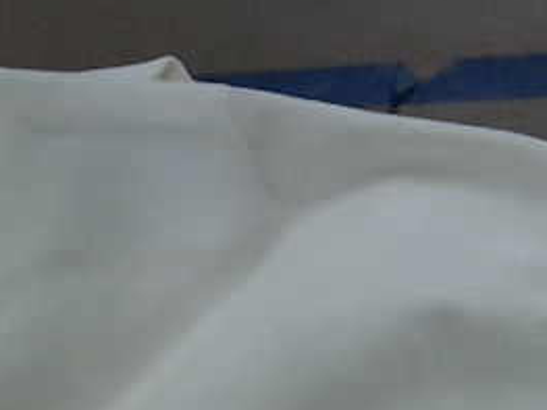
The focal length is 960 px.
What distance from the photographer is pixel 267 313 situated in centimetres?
19.1

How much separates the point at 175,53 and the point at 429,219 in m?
0.070

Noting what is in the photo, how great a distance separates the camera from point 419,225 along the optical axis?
0.631ft

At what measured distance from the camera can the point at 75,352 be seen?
0.191 meters

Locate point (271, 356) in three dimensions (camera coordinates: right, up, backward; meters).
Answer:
(0.000, -0.030, -0.187)

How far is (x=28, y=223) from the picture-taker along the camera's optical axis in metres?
0.199

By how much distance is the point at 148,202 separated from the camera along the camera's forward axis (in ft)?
0.654

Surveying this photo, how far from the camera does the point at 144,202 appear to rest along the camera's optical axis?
199 millimetres

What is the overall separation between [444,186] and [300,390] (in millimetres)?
50

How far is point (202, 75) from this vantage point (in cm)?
21.6

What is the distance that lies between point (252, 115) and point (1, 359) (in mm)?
73

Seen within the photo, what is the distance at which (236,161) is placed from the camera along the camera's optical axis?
0.201 metres

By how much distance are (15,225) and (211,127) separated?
0.046 metres

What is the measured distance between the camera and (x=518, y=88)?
0.206m

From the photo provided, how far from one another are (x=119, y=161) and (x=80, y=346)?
0.040m

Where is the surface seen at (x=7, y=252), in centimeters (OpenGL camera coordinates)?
(-5.6, -1.0, -19.7)

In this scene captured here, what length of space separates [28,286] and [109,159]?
3.2 centimetres

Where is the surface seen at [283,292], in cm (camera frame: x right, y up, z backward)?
(0.2, -1.7, -19.2)
